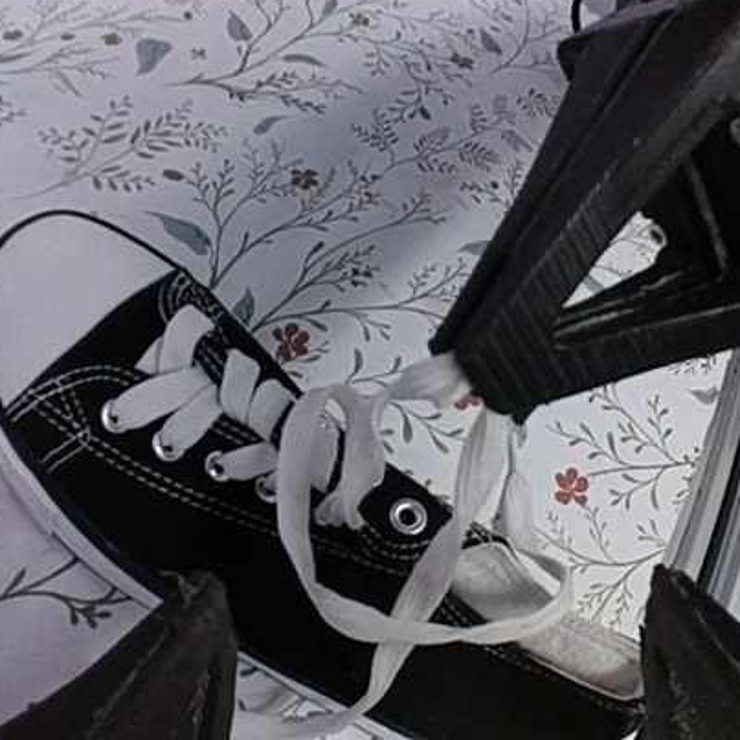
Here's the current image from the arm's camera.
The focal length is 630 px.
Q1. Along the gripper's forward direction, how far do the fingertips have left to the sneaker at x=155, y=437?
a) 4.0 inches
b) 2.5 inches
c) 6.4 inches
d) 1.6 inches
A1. b

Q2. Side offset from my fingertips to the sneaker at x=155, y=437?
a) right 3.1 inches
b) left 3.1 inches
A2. b

